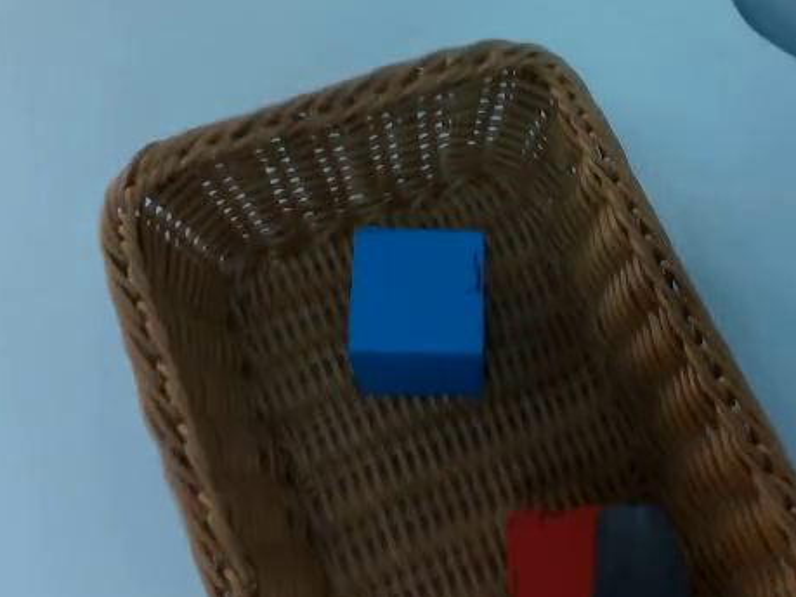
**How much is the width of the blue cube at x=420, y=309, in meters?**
0.050m

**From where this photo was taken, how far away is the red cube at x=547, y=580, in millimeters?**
About 349mm from the camera.

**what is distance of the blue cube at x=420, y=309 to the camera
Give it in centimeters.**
38.3cm from the camera.

